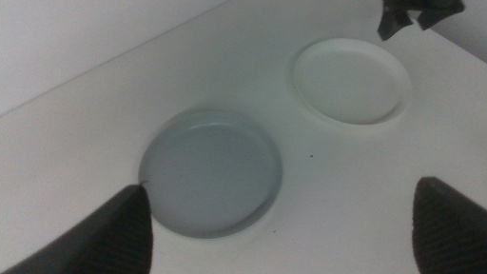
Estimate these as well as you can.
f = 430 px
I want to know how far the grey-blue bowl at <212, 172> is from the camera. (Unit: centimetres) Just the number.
59.9

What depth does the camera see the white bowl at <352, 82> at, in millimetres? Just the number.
697

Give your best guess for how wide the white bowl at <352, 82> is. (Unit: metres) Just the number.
0.188

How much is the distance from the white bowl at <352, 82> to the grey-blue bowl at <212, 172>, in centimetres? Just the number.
26.9

